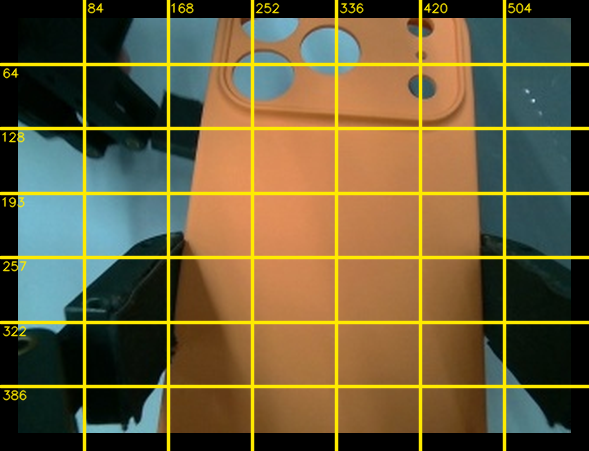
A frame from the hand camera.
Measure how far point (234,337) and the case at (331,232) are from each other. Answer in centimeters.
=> 3.0
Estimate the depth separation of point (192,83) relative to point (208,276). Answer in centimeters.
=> 10.5
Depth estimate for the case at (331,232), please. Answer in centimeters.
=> 8.3
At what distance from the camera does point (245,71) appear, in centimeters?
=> 18.9
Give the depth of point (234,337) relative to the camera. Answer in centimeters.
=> 7.9
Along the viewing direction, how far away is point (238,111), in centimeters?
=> 8.8
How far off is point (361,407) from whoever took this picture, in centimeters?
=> 7.6
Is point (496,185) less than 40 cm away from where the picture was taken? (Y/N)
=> Y
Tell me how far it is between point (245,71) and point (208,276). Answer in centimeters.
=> 13.9
